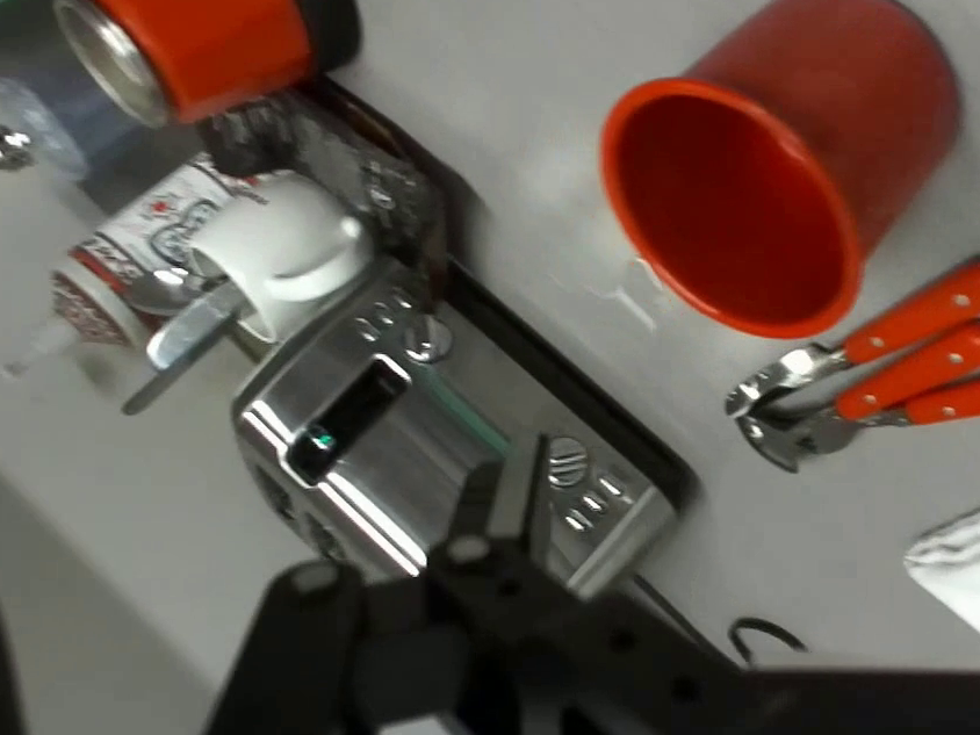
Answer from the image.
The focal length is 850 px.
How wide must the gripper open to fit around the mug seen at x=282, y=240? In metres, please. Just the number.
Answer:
0.087
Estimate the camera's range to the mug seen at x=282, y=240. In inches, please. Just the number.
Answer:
22.6
